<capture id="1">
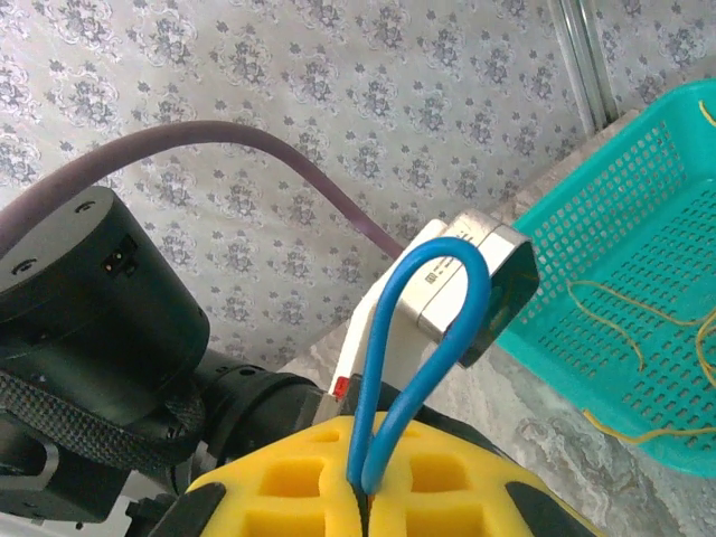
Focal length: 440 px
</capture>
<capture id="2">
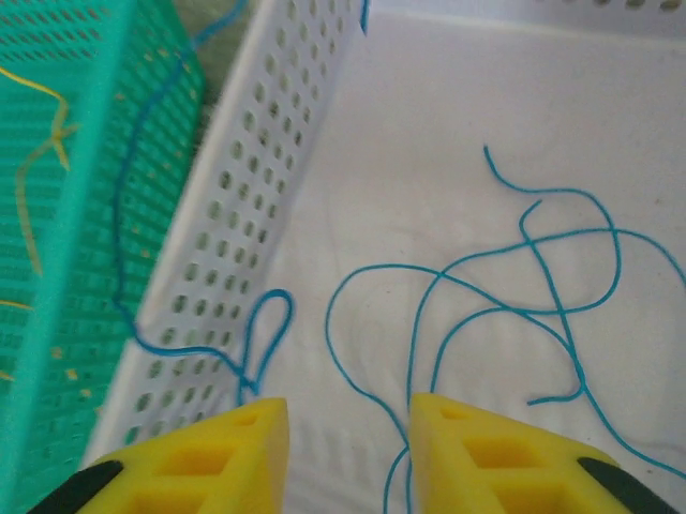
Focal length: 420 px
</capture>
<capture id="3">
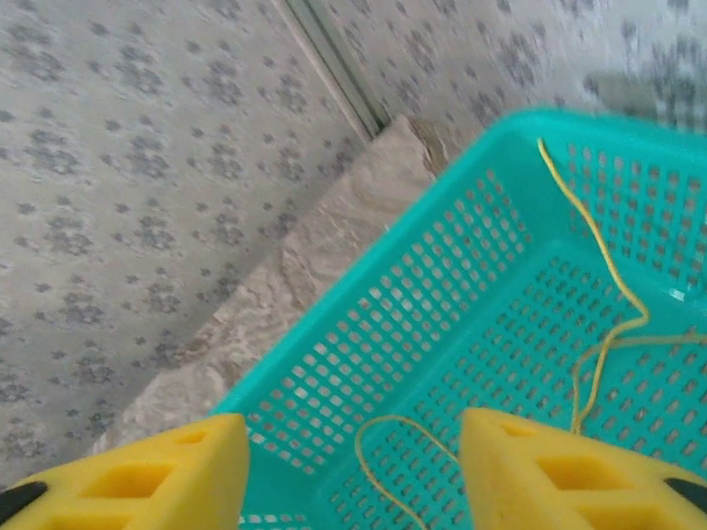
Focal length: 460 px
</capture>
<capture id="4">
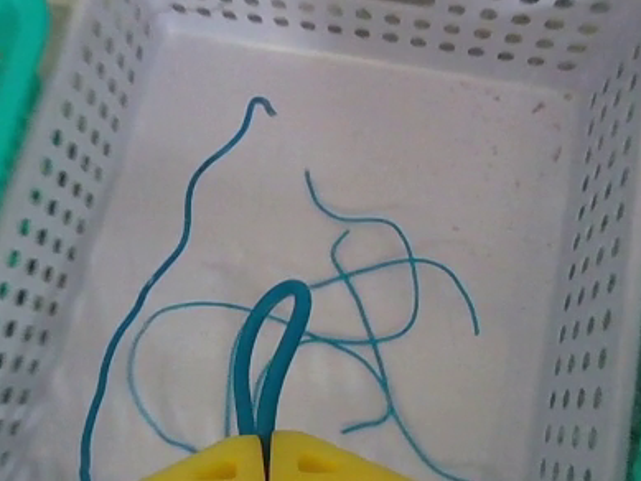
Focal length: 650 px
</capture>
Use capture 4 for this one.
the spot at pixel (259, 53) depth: 36.3 centimetres
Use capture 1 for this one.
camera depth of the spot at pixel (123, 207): 13.2 centimetres
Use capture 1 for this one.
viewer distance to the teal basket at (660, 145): 46.1 centimetres
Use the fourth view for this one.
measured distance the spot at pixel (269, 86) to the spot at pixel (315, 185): 6.5 centimetres
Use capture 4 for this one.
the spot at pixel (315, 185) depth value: 34.1 centimetres
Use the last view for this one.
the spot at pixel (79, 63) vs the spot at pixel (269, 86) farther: The spot at pixel (269, 86)
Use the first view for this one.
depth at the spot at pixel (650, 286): 42.9 centimetres
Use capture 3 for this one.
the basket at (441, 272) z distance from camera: 32.9 centimetres
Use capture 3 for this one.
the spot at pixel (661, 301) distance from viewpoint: 29.6 centimetres
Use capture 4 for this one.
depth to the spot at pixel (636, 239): 24.9 centimetres
